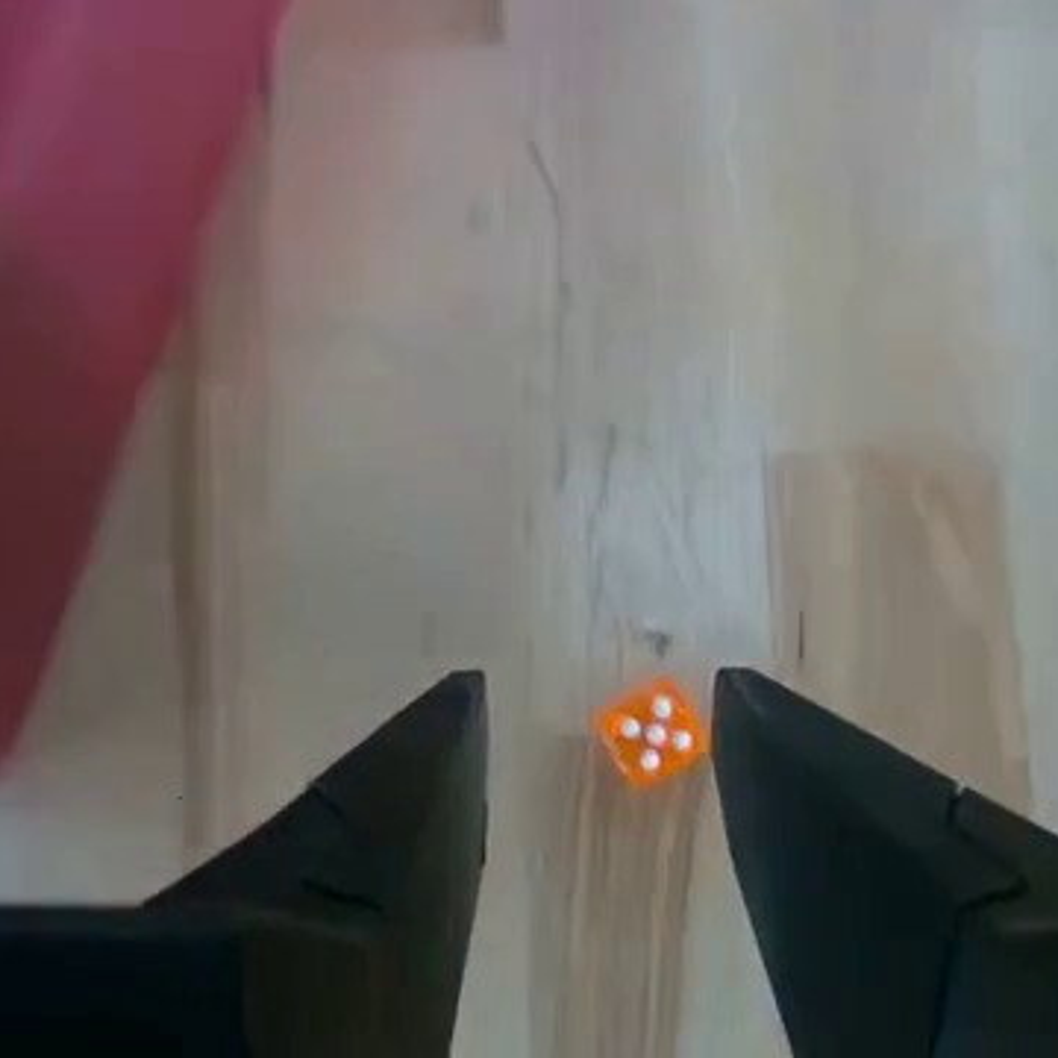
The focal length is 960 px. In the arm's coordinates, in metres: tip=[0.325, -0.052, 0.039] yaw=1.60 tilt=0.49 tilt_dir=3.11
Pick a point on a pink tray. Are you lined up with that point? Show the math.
Pink tray: pixel (72, 101)
Where the gripper would land: (571, 693)
Gap right in the image ≈ -0.089 m
Gap up in the image ≈ 0.107 m
Image right, in the arm's axes = (cos(yaw), sin(yaw)) = (cos(1.60), sin(1.60)) = (-0.029, 1.000)
Image up, in the arm's axes = (-sin(yaw), cos(yaw)) = (-1.000, -0.029)
Move = gap right × image right + gap up × image up = -0.089 × (-0.029, 1.000) + 0.107 × (-1.000, -0.029) = (-0.104, -0.092) m
Goal = tip + move = (0.325, -0.052) + (-0.104, -0.092) = (0.221, -0.144) m
Length of the move = √((-0.104)² + (-0.092)²) = 0.139 m
Lined up (within 0.02 m)? 0.139 ≥ 0.02, so no
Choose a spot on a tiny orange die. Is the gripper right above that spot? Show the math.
Tiny orange die: pixel (650, 730)
Where the gripper would land: (571, 693)
Gap right in the image ≈ 0.013 m
Gap up in the image ≈ -0.006 m
Image right, in the arm's axes = (cos(yaw), sin(yaw)) = (cos(1.60), sin(1.60)) = (-0.029, 1.000)
Image up, in the arm's axes = (-sin(yaw), cos(yaw)) = (-1.000, -0.029)
Move = gap right × image right + gap up × image up = 0.013 × (-0.029, 1.000) + (-0.006) × (-1.000, -0.029) = (0.006, 0.013) m
Goal = tip + move = (0.325, -0.052) + (0.006, 0.013) = (0.331, -0.039) m
Length of the move = √(0.006² + 0.013²) = 0.014 m
Lined up (within 0.02 m)? 0.014 < 0.02, so yes
